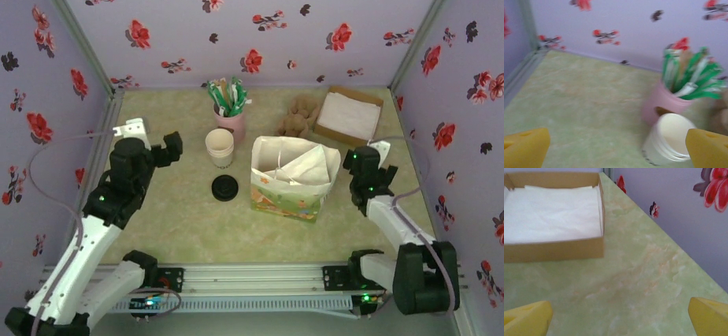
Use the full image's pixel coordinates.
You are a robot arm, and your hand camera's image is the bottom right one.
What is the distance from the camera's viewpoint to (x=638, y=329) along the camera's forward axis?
19.4 cm

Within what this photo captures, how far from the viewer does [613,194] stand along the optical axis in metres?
0.389

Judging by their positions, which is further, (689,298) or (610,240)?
(610,240)

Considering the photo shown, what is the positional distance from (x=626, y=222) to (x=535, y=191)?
0.750ft

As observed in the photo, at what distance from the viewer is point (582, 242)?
0.215 metres

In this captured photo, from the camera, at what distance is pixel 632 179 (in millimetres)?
415

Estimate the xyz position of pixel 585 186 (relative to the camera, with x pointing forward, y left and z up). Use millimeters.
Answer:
(350, 79, 168)

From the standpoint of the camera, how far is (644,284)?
0.771 ft

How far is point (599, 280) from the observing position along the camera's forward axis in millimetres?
234

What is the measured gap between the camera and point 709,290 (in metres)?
0.236

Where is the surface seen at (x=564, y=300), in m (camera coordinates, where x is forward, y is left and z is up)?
(0.210, 0.079, -0.075)

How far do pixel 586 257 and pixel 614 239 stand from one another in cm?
7.3

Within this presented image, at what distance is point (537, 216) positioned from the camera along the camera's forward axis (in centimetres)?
27.4

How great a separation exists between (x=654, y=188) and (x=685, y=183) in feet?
0.296

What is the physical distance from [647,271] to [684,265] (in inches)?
3.04

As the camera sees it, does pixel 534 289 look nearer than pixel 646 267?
Yes

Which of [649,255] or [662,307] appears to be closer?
[662,307]
